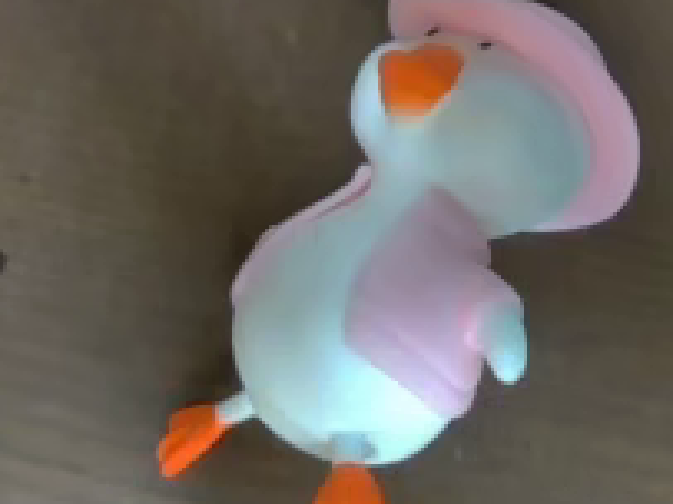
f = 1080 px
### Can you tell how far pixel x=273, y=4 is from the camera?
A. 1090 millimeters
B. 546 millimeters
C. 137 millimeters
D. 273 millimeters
D. 273 millimeters

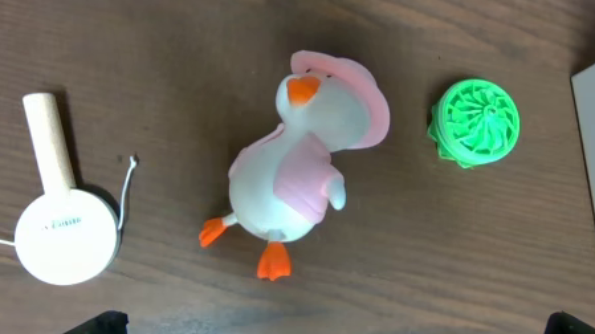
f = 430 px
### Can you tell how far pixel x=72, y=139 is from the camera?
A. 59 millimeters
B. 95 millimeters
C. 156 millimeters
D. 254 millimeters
D. 254 millimeters

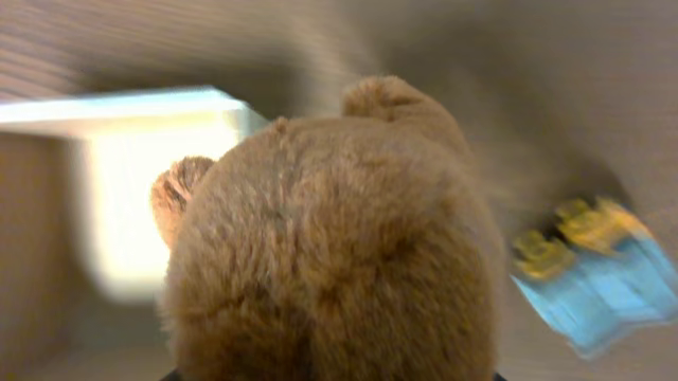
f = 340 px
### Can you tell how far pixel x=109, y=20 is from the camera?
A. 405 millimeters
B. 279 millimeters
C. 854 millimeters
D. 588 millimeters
B. 279 millimeters

